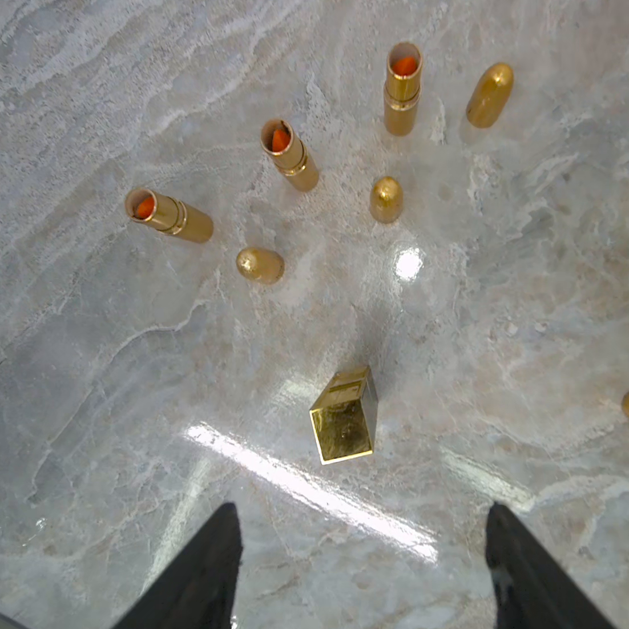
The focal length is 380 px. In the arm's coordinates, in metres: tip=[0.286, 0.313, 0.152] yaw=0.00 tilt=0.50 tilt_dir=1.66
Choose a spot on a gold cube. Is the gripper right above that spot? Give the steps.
Gold cube: pixel (344, 409)
Where the gripper would land: (379, 438)
Gap right in the picture ≈ -0.015 m
Gap up in the picture ≈ 0.012 m
Picture right, in the arm's axes = (cos(yaw), sin(yaw)) = (cos(0.00), sin(0.00)) = (1.000, 0.000)
Picture up, in the arm's axes = (-sin(yaw), cos(yaw)) = (0.000, 1.000)
Move = gap right · picture right + gap up · picture up = -0.015 · (1.000, 0.000) + 0.012 · (0.000, 1.000) = (-0.015, 0.012) m
New position = tip + move = (0.286, 0.313) + (-0.015, 0.012) = (0.271, 0.325) m
Length of the move = √((-0.015)² + 0.012²) = 0.019 m
Lined up (within 0.02 m)? 0.019 < 0.02, so yes
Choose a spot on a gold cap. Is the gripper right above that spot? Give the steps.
Gold cap: pixel (496, 81)
Where the gripper would land: (379, 438)
Gap right in the picture ≈ 0.058 m
Gap up in the picture ≈ 0.160 m
Picture right, in the arm's axes = (cos(yaw), sin(yaw)) = (cos(0.00), sin(0.00)) = (1.000, 0.000)
Picture up, in the arm's axes = (-sin(yaw), cos(yaw)) = (0.000, 1.000)
Move = gap right · picture right + gap up · picture up = 0.058 · (1.000, 0.000) + 0.160 · (0.000, 1.000) = (0.058, 0.160) m
New position = tip + move = (0.286, 0.313) + (0.058, 0.160) = (0.344, 0.473) m
Length of the move = √(0.058² + 0.160²) = 0.170 m
Lined up (within 0.02 m)? 0.170 ≥ 0.02, so no
